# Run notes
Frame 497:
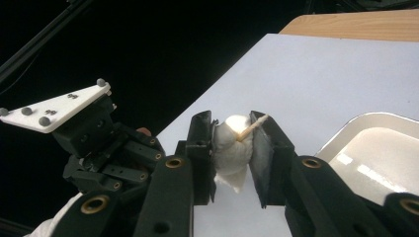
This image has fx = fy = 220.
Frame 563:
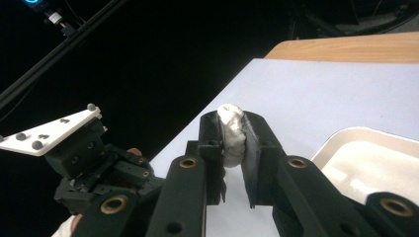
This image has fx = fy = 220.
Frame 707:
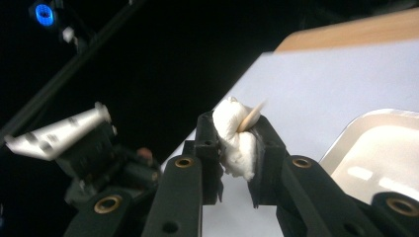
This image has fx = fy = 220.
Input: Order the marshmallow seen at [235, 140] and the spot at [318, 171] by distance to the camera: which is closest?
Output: the spot at [318, 171]
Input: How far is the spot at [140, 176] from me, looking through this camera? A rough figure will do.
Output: 209mm
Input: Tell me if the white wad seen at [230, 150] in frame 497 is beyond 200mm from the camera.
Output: no
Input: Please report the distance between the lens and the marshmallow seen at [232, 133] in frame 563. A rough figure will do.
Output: 96mm
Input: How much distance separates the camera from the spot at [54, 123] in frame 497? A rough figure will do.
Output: 166mm
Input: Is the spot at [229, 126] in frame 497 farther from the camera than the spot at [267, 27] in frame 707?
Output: no
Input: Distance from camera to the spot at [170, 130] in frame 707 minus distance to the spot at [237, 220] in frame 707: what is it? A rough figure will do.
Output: 852mm
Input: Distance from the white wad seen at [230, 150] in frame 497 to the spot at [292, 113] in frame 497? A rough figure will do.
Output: 257mm
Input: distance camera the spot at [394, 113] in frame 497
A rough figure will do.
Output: 238mm
